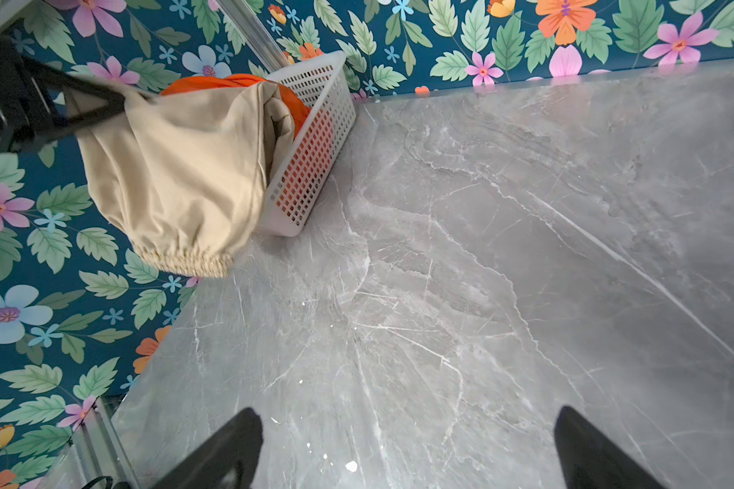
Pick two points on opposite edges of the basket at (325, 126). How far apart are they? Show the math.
Physical span ~ 31.3 cm
Edges: (303, 226), (313, 58)
Span in pixels = sqrt((313 - 303)**2 + (226 - 58)**2) = 168 px
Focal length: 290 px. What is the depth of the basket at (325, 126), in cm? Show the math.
Distance = focal length * physical span / span in pixels = 290 * 31.3 / 168 = 54.0 cm
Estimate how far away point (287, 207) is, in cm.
46.5
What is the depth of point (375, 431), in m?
0.307
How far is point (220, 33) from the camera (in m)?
0.606
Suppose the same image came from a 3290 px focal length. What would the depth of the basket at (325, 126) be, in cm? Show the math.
Distance = focal length * physical span / span in pixels = 3290 * 31.3 / 168 = 613.0 cm
